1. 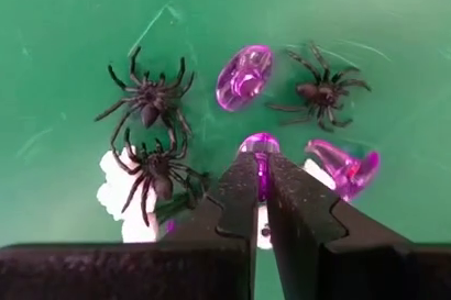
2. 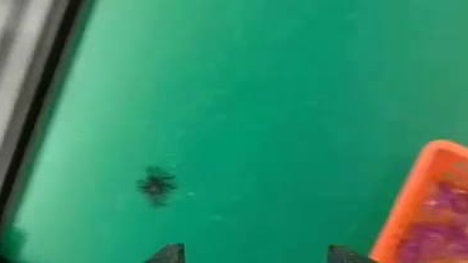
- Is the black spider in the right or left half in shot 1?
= right
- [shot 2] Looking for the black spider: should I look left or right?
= left
